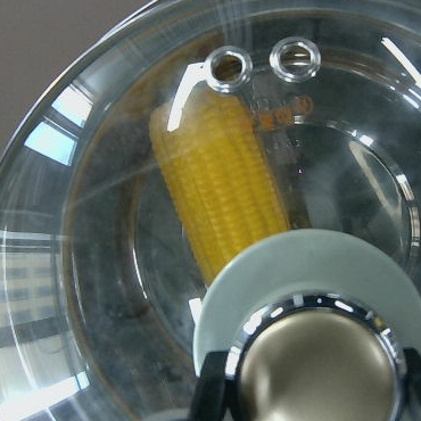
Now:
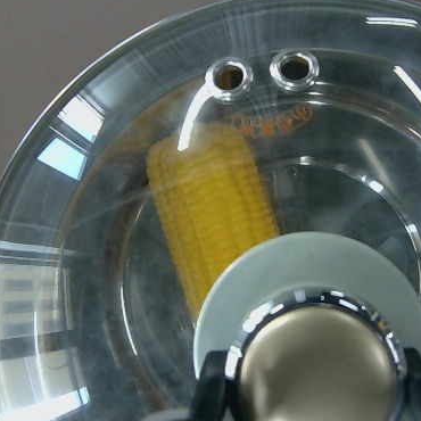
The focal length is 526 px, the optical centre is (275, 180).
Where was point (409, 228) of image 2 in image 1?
[399, 178]
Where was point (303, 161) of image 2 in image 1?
[296, 120]
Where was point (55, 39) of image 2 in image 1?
[56, 16]
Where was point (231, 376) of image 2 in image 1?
moved
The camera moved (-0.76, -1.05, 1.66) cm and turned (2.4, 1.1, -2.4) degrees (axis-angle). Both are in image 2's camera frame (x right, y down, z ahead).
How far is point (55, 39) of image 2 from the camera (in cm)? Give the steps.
In image 1: (56, 16)
Lens distortion: small
Without the rotation = (56, 16) rotated by (-2.4, -1.1, 2.4) degrees = (53, 30)
Shift in y = 30 - 39 = -9 px, too small to triangulate
Depth by eye: about 32.5 cm
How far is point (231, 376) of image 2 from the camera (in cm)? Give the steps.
In image 1: it moved, so can't triangulate
Depth by eye: about 13.4 cm
